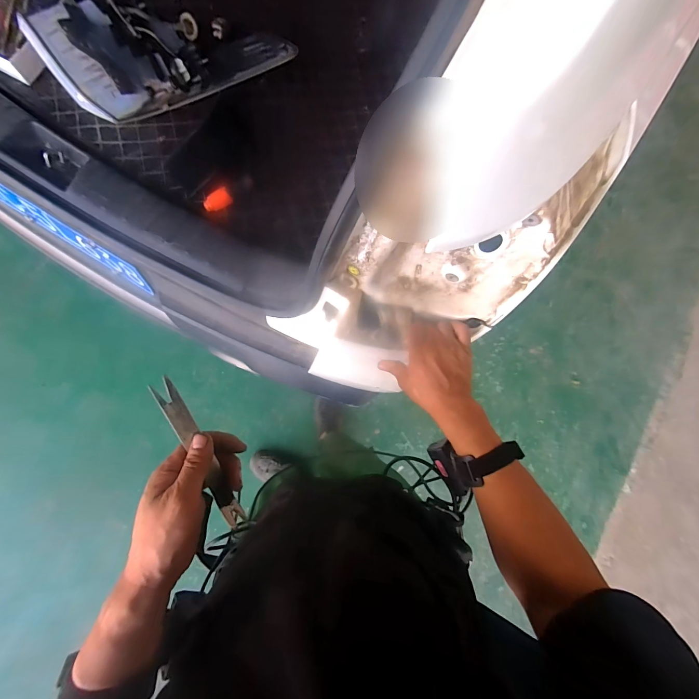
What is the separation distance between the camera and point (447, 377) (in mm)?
414

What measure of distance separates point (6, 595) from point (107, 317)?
1.041m

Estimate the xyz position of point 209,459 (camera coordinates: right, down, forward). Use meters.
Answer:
(-0.133, 0.105, 0.308)

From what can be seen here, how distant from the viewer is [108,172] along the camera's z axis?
24.54 inches

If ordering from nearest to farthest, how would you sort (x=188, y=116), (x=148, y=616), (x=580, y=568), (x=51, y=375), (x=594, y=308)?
(x=148, y=616) < (x=580, y=568) < (x=188, y=116) < (x=51, y=375) < (x=594, y=308)

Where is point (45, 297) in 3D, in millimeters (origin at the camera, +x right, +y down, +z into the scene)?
(-1249, -215, 1334)

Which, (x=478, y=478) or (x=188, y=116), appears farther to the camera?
(x=188, y=116)

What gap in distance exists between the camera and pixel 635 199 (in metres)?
1.727

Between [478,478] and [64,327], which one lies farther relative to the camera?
[64,327]

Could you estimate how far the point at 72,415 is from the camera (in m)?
1.315

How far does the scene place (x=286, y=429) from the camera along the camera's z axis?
1.371 metres

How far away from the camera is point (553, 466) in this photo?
56.54 inches

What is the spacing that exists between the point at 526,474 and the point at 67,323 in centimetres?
172.2

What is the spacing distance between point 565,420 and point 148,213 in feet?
5.868

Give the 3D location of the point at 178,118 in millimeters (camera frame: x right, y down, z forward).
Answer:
(-355, -482, 675)

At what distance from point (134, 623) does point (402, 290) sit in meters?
0.445

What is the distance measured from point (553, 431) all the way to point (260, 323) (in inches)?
59.13

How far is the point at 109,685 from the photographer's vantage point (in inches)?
9.87

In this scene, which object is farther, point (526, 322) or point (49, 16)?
point (526, 322)

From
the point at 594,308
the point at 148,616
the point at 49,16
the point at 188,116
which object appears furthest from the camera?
the point at 594,308

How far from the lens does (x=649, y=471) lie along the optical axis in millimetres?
1520

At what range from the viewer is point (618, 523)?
150.7 cm

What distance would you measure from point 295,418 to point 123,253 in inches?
35.70
